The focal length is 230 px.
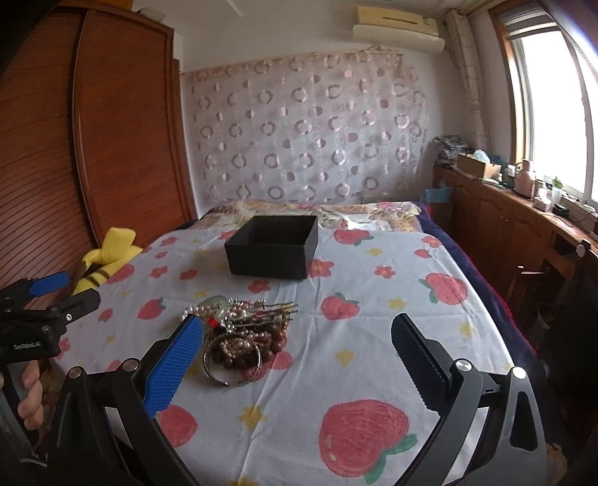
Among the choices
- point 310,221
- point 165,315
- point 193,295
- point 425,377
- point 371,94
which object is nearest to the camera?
point 425,377

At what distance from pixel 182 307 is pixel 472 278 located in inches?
36.10

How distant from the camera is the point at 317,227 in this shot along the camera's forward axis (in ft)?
1.35

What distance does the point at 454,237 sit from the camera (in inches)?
62.65

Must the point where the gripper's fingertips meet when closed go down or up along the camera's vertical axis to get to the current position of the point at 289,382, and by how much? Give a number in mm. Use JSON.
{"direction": "down", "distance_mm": 88}

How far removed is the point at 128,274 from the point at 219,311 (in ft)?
0.98

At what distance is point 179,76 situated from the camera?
5.413 ft

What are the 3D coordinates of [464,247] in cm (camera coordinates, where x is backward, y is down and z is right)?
(-143.5, -3.4, 128.5)

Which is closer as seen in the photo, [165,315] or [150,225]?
[165,315]

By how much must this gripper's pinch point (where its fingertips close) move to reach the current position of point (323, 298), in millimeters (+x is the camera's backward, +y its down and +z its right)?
(-173, 25, 33)

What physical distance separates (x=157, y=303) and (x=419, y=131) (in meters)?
2.30

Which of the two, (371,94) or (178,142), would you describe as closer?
(178,142)

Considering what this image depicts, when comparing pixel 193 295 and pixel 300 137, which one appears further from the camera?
pixel 300 137

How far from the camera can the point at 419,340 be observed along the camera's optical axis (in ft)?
0.25

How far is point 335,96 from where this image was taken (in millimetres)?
1705

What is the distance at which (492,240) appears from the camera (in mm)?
1097

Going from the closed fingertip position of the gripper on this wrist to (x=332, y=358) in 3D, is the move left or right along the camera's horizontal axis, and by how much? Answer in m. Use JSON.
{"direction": "right", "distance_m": 0.034}

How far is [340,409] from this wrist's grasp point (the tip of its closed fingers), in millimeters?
113

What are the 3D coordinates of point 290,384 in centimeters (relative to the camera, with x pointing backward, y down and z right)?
(-19.3, 12.5, -0.7)

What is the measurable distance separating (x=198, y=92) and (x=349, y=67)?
1.49 m

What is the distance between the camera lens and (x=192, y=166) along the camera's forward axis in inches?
84.42

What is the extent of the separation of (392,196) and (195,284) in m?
2.12

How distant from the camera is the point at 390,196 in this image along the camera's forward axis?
207.4 cm

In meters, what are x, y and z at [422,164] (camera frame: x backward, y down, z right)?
(-1.875, -0.844, 1.203)

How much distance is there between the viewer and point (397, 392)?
170mm

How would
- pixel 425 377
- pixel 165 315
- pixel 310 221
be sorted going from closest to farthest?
pixel 425 377 → pixel 165 315 → pixel 310 221

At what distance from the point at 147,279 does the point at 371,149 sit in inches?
81.49
